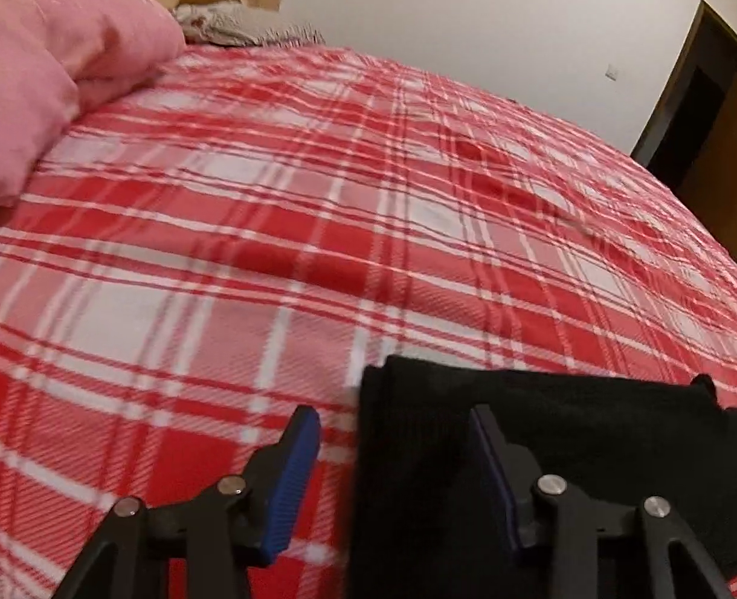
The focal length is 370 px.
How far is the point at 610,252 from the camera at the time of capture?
1.130ft

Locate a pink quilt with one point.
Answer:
(22,89)

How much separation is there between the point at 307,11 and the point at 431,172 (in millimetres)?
2026

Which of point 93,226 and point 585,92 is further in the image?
point 585,92

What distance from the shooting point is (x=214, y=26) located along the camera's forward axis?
71.7cm

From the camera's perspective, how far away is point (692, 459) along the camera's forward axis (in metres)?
0.134

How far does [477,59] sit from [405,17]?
19.41 inches

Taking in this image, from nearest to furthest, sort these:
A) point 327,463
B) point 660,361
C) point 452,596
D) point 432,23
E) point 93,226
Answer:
point 452,596, point 327,463, point 93,226, point 660,361, point 432,23

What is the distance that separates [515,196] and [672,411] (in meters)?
0.267

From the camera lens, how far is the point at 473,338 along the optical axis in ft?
0.632

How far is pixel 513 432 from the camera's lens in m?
0.137

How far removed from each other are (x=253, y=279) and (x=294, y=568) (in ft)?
0.445

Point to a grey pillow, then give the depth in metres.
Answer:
(239, 26), 0.743 metres

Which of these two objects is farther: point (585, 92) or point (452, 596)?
point (585, 92)

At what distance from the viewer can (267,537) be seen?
0.063 meters

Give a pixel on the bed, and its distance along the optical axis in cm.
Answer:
(342, 222), 24.2 cm

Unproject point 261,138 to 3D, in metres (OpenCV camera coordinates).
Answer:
(-0.102, -0.152, 0.315)

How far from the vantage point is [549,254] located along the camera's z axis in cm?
29.2

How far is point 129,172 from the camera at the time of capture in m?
0.229

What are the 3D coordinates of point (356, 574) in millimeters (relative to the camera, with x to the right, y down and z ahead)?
(-6, 90, 98)
